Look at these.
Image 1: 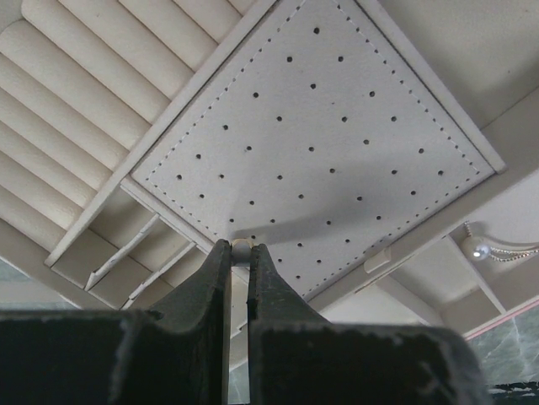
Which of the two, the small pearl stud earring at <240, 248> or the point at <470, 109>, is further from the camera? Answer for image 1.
Probably the point at <470, 109>.
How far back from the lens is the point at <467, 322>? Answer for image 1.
Depth: 0.241 metres.
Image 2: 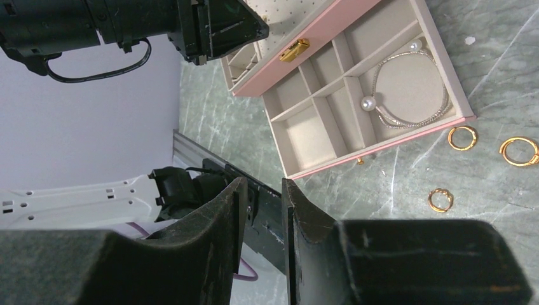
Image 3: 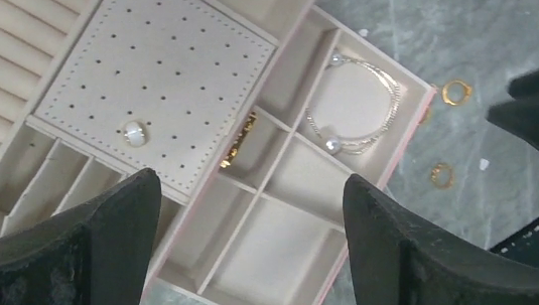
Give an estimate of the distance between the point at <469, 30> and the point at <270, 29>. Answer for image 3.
Around 0.193 metres.
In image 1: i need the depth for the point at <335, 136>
Somewhere near 0.133 metres.
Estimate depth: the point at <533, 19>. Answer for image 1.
Estimated at 0.138 metres.
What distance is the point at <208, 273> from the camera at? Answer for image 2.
The camera is 0.072 metres from the point at <208, 273>.
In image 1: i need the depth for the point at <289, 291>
Roughly 0.093 metres.
